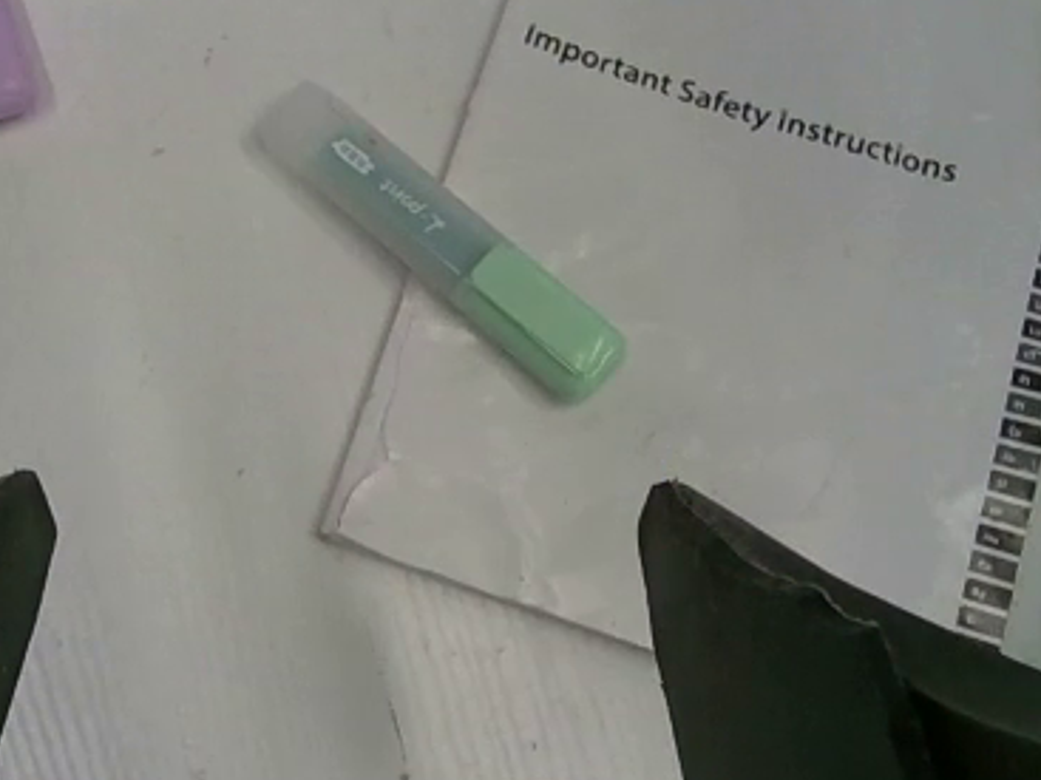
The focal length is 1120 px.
In photo terms, if a rope tied to the booklet is pulled rightwards, does the booklet move away from the centre or toward the centre?
Answer:
Away from the centre
In a left-to-right mirrored copy of this picture, which half holds the booklet: left or right?
Answer:
Left
